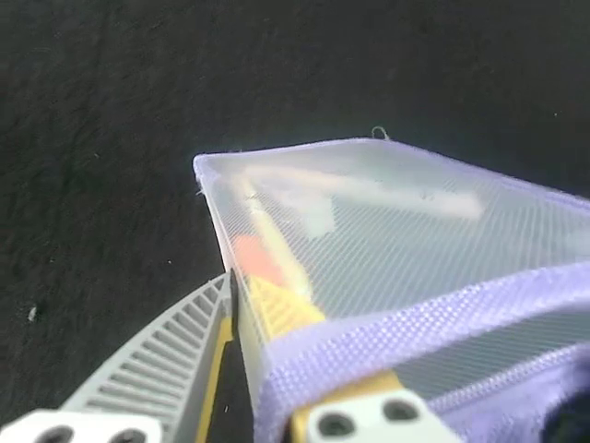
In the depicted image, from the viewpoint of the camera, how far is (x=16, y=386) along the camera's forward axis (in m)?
0.248

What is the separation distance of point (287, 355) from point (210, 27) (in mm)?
206

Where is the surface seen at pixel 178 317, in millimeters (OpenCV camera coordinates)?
(-28, 26, 110)

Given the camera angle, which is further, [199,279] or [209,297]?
[199,279]

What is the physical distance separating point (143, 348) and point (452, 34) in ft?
0.816

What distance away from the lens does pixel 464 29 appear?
0.254 m

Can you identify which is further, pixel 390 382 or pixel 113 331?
pixel 113 331

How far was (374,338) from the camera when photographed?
9.6 centimetres

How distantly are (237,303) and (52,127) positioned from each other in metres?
0.172

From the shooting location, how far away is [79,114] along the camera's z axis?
0.764 feet

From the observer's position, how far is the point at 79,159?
0.773 ft

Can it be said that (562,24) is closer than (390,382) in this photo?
No

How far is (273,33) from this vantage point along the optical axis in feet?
0.793

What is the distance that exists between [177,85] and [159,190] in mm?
61

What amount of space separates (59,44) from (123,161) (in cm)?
7.0

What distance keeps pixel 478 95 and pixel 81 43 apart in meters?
0.234

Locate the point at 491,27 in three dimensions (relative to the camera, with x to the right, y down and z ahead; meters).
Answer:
(0.126, -0.115, 0.256)

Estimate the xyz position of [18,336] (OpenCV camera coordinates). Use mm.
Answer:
(-155, 70, 245)

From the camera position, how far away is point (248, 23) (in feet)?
0.785

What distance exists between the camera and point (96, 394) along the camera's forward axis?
81 mm

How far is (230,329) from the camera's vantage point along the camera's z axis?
0.395 feet
